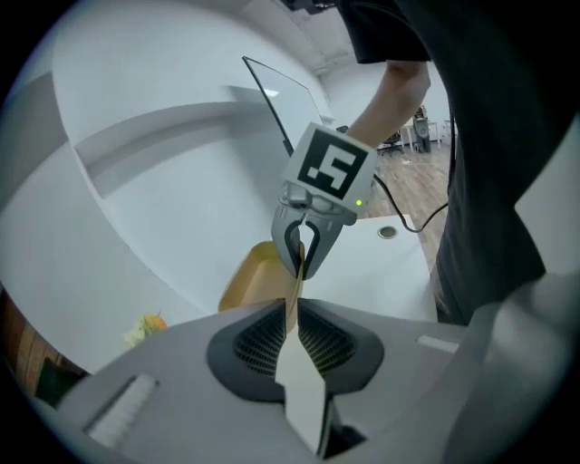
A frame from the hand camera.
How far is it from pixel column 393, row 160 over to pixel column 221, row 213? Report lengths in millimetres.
4547 mm
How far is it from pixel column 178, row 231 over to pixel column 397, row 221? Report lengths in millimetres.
880 mm
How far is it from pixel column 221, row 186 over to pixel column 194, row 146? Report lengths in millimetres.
252 mm
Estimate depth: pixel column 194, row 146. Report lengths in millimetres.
536 mm
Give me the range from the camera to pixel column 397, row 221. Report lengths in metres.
0.437 m
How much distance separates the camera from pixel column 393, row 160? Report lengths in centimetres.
312.8 cm
